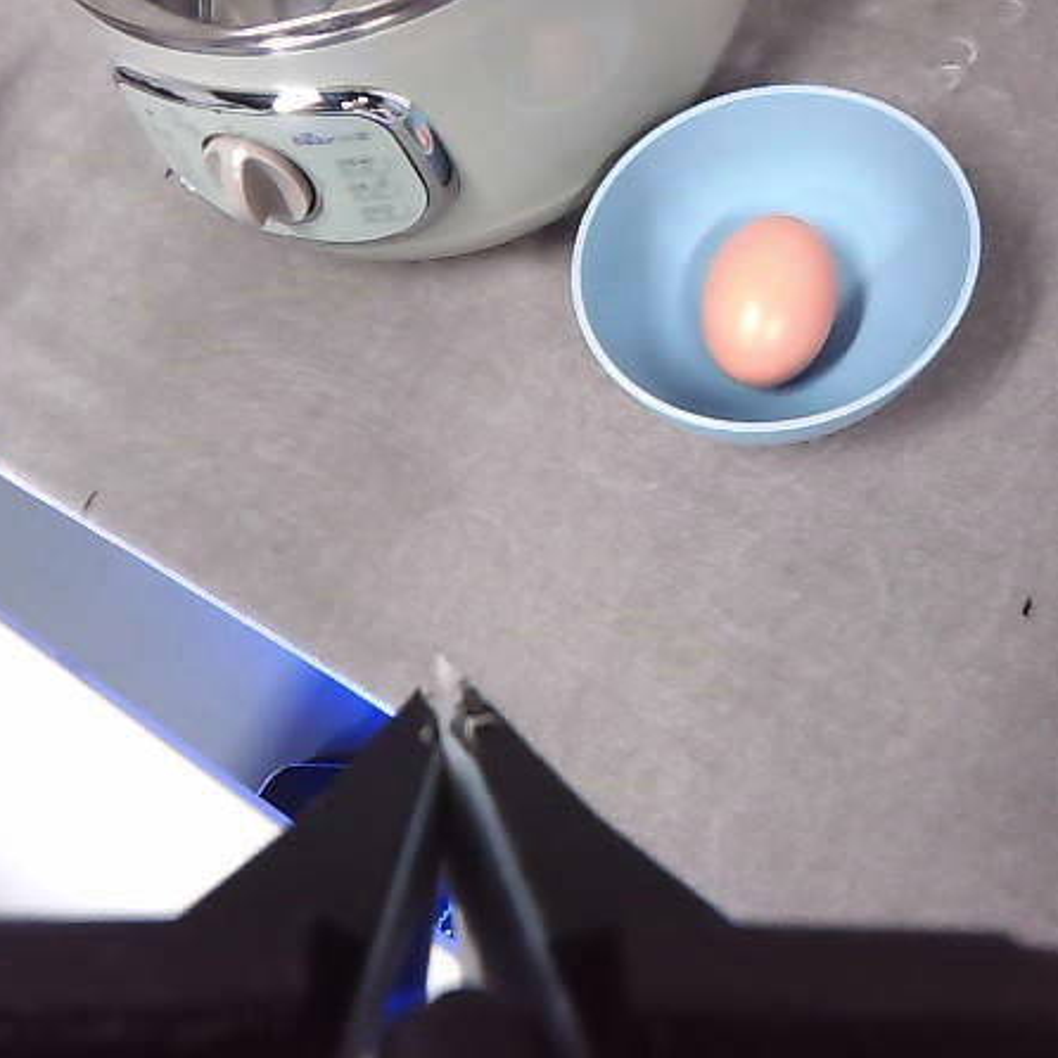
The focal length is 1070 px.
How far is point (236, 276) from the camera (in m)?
0.460
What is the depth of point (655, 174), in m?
0.362
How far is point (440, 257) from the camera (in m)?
0.406
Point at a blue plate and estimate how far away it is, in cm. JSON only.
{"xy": [838, 160], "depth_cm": 35.6}
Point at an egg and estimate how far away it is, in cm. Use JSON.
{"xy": [769, 290], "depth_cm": 34.6}
